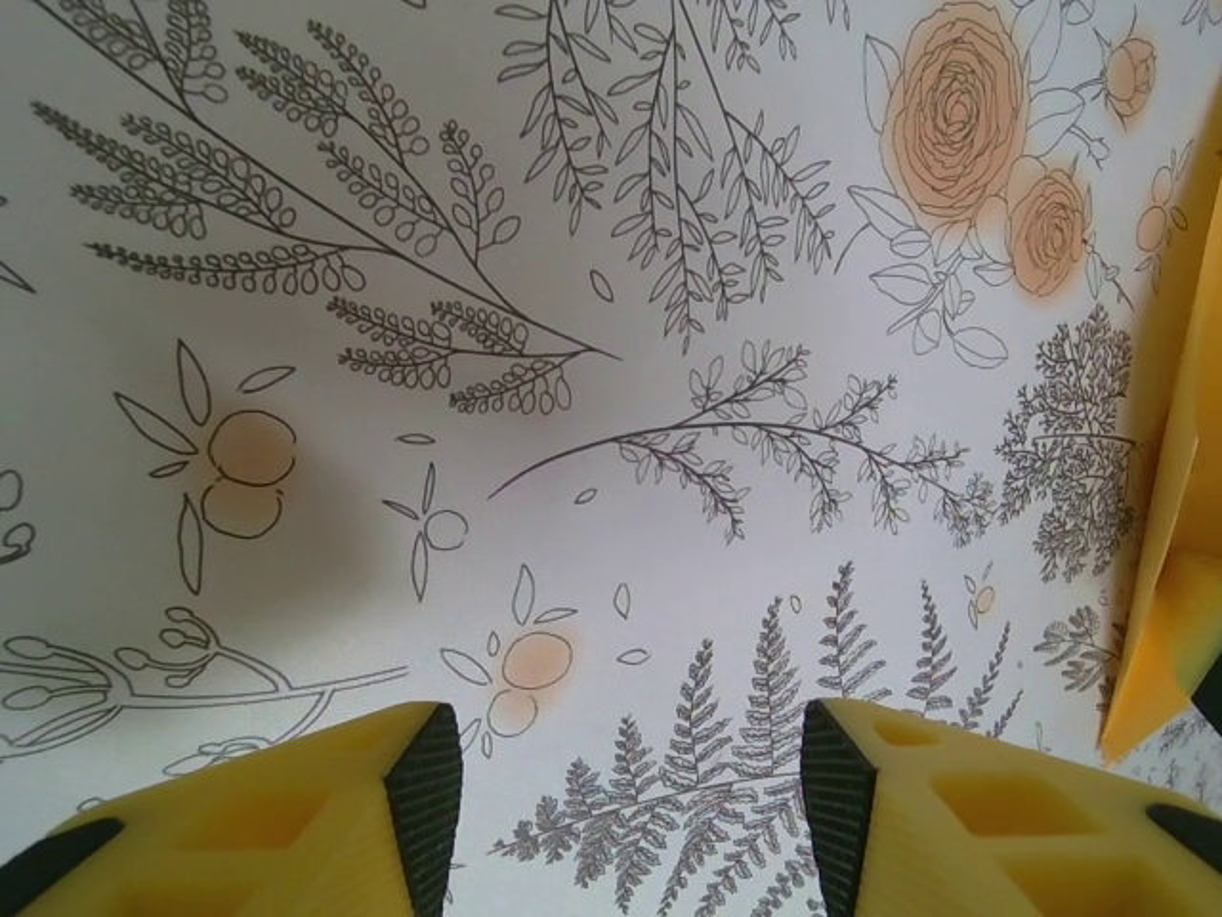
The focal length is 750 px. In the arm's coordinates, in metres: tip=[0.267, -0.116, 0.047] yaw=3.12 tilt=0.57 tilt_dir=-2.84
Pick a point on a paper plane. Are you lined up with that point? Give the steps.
Paper plane: at (1169, 575)
Going straight down, the gripper lands at: (518, 618)
Gap right in the picture ≈ 0.218 m
Gap up in the picture ≈ -0.044 m (measured parallel to the ground, though from here the point appears above the landing spot)
Picture right, in the arm's axes = (cos(yaw), sin(yaw)) = (cos(3.12), sin(3.12)) = (-1.000, 0.022)
Picture up, in the arm's axes = (-sin(yaw), cos(yaw)) = (-0.022, -1.000)
Move = gap right × picture right + gap up × picture up = 0.218 × (-1.000, 0.022) + (-0.044) × (-0.022, -1.000) = (-0.217, 0.049) m
Goal = tip + move = (0.267, -0.116) + (-0.217, 0.049) = (0.050, -0.067) m
Length of the move = √((-0.217)² + 0.049²) = 0.222 m
Lined up (within 0.02 m)? 0.222 ≥ 0.02, so no
